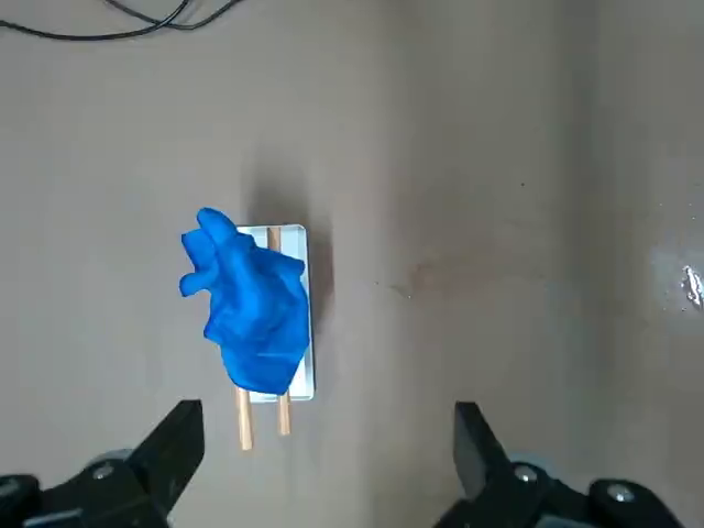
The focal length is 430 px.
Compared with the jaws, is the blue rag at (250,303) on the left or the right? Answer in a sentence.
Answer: Compared with the jaws, the blue rag at (250,303) is off to the left.
